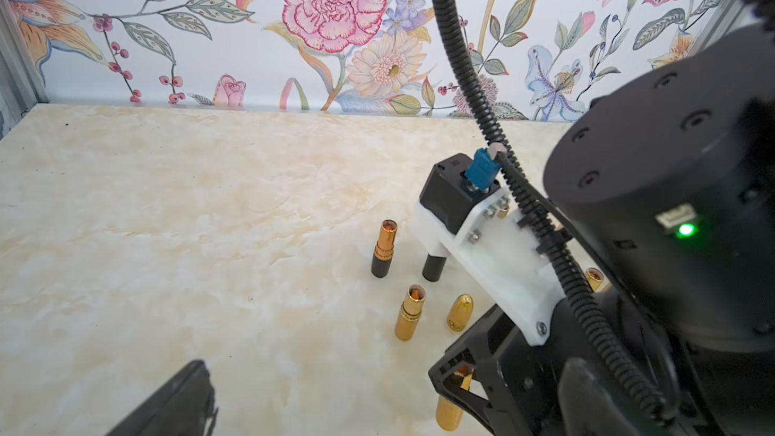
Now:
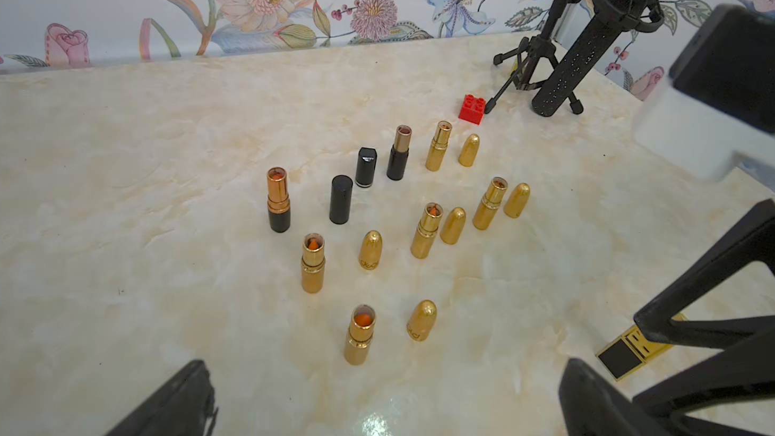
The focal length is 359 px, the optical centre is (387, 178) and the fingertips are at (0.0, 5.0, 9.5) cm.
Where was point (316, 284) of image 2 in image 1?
[408, 333]
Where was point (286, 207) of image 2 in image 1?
[390, 256]
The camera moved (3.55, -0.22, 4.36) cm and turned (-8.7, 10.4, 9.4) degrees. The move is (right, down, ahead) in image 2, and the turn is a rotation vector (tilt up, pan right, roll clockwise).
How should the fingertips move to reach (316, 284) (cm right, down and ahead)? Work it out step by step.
In image 1: (408, 333)
Lens distortion: small
With the camera's turn undone = (408, 333) rotated by (8.7, -10.4, -9.4) degrees = (363, 272)
Parallax in x = 363 - 316 = 47 px
Pixels from centre = 363 - 387 = -24 px
Depth = (focal length * move right - pixels from centre * move ahead) / parallax = (359 * 3.55 - (-24) * 4.36) / 47 = (1274.45 - (-104.64)) / 47 = 1379.09 / 47 = 29.3 cm
Right of the camera: about -5.8 cm
Down from the camera: about 8.2 cm
Offset = (right, down, depth) - fingertips = (-5.8, 8.2, 29.3) - (0.0, 5.0, 9.5) = (-5.8, 3.2, 19.8) cm
Would closing now pinch that exact spot? no
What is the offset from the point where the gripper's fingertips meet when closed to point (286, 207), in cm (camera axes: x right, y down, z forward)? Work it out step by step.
In image 1: (390, 256)
Lens distortion: small
With the camera's turn undone = (390, 256) rotated by (8.7, -10.4, -9.4) degrees = (333, 205)
Parallax in x = 333 - 286 = 47 px
Pixels from centre = 333 - 387 = -54 px
Depth = (focal length * move right - pixels from centre * move ahead) / parallax = (359 * 3.55 - (-54) * 4.36) / 47 = (1274.45 - (-235.44)) / 47 = 1509.89 / 47 = 32.1 cm
Right of the camera = (x - centre x) * depth / focal length = (286 - 387) * 32.1 / 359 = -9.0 cm
Down from the camera = (y - centre y) * depth / focal length = (207 - 178) * 32.1 / 359 = 2.6 cm
Offset = (right, down, depth) - fingertips = (-9.0, 2.6, 32.1) - (0.0, 5.0, 9.5) = (-9.0, -2.4, 22.6) cm
Would closing now pinch that exact spot? no
